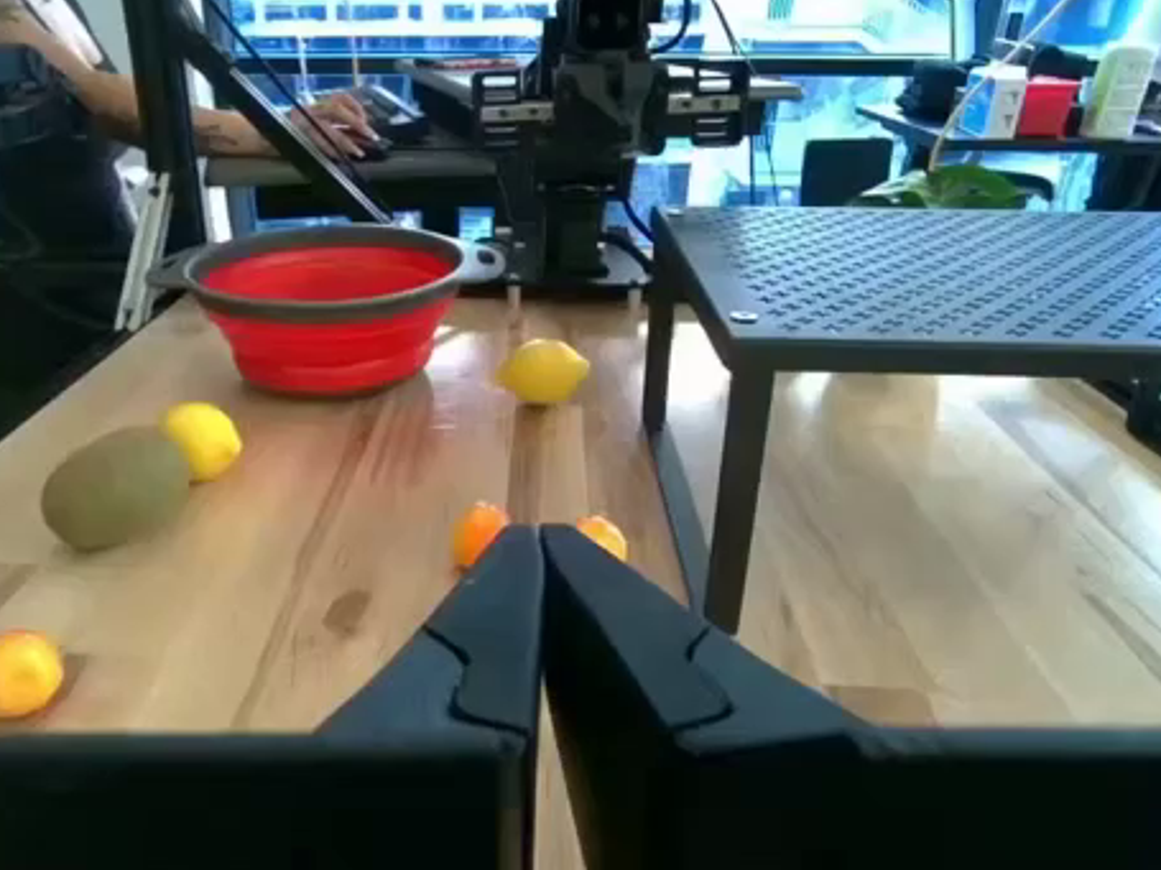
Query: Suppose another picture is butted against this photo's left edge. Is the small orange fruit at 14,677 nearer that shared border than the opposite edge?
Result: yes
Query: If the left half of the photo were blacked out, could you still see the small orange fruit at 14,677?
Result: no
